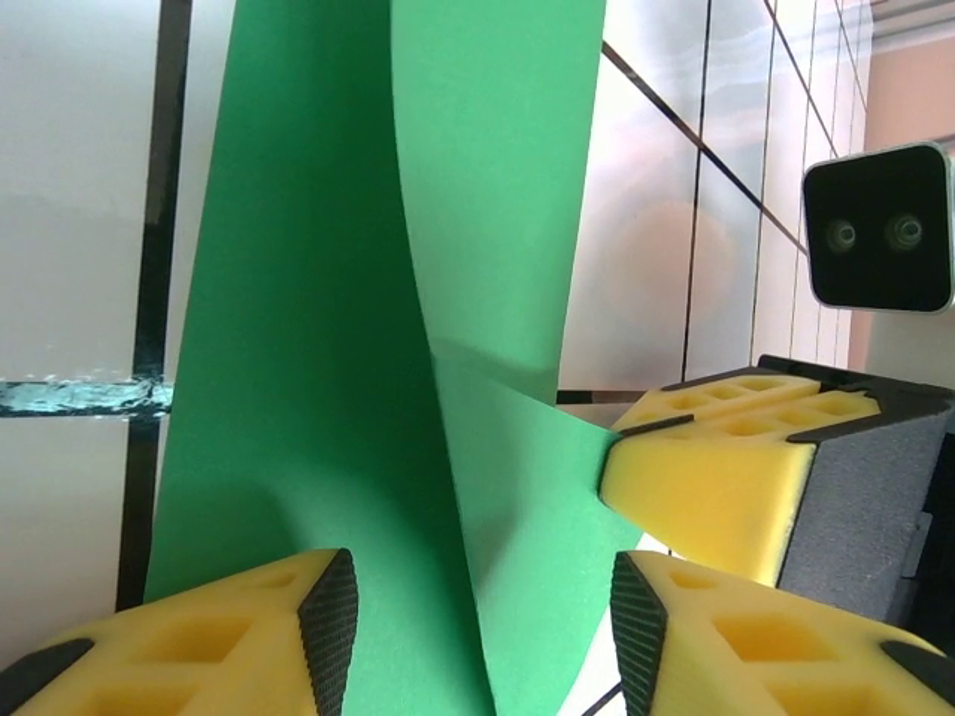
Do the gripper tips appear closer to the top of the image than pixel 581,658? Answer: Yes.
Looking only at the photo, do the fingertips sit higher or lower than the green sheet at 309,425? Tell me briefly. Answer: The fingertips are lower in the photo.
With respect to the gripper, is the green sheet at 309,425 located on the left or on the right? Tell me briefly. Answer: Left.
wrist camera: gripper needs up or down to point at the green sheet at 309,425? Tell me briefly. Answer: Looks like up.
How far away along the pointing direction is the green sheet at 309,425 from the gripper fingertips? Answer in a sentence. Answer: The green sheet at 309,425 is 1.2 cm ahead.
